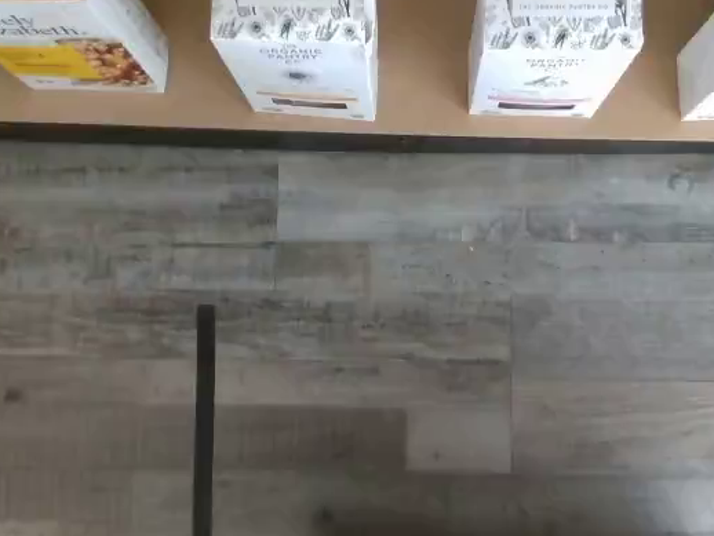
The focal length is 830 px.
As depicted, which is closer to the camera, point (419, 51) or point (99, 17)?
point (99, 17)

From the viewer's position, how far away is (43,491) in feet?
2.820

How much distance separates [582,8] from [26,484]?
0.693m

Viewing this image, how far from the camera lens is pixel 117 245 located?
0.888m

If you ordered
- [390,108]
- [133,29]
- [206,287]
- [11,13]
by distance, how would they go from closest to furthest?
[11,13]
[133,29]
[390,108]
[206,287]

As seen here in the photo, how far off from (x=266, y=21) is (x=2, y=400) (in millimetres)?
497

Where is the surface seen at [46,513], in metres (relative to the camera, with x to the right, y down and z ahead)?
(-0.312, 0.247, 0.856)

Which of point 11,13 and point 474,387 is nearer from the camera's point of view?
point 11,13

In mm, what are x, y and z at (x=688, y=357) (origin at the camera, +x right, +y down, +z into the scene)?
(336, 91, 829)

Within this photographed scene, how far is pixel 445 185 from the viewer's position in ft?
2.862

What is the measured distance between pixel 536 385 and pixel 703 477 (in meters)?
0.186

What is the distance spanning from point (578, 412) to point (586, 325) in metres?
0.088

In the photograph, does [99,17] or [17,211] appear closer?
[99,17]

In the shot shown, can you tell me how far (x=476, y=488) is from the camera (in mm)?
827

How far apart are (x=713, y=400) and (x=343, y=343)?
1.239ft

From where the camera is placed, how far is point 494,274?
85.5cm

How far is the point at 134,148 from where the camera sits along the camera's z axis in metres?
0.902

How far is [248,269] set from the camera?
34.42 inches

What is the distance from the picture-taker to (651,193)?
2.803 feet

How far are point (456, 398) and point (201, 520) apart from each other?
11.15 inches

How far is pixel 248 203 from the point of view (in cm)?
88.5

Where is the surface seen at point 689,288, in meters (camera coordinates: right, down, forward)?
(0.341, 0.021, 0.838)

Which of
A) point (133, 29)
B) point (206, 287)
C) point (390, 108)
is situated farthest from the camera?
point (206, 287)
